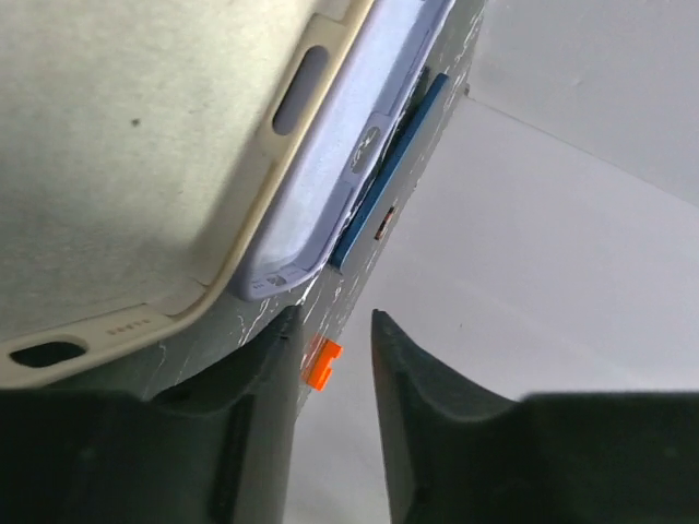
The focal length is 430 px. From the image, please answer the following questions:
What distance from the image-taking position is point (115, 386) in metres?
0.092

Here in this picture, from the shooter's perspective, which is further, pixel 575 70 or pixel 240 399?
pixel 575 70

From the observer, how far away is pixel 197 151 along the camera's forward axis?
0.241 feet

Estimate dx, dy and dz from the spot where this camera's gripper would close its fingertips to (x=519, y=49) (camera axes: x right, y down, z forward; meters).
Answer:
(0.180, -0.234, 0.275)

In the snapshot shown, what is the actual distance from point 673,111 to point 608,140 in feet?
0.390

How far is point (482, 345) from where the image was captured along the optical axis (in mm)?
625

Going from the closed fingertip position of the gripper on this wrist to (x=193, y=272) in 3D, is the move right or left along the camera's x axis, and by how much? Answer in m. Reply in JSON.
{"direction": "left", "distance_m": 0.029}

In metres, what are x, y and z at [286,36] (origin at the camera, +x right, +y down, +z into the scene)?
(-0.010, -0.043, 0.080)

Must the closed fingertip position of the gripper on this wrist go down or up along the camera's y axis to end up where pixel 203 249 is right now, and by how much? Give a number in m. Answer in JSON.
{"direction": "up", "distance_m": 0.022}

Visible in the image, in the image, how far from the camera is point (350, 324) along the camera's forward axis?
655mm

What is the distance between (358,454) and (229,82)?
0.692 m

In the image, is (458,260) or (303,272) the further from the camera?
(458,260)

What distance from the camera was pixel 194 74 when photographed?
0.063 metres

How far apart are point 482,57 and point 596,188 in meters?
0.256

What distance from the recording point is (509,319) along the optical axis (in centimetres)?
61.7

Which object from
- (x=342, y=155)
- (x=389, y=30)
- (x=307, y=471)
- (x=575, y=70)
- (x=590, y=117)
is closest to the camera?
(x=389, y=30)

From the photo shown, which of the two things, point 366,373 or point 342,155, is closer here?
point 342,155

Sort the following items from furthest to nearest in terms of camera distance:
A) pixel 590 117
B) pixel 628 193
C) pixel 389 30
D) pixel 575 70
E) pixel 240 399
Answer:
pixel 628 193 → pixel 590 117 → pixel 575 70 → pixel 389 30 → pixel 240 399

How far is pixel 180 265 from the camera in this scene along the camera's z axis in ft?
0.287

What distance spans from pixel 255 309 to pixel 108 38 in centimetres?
12.1

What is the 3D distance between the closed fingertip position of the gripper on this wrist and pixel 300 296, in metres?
0.080

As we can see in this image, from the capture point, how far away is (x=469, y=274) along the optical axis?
622mm

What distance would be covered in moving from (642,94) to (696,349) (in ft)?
1.275

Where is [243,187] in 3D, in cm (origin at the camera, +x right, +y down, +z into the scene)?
(-2.1, -1.6, 9.0)

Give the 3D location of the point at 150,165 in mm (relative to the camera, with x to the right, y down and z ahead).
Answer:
(-29, -15, 65)

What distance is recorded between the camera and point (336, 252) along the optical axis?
26.1 cm

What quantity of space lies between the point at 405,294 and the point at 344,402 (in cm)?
19.8
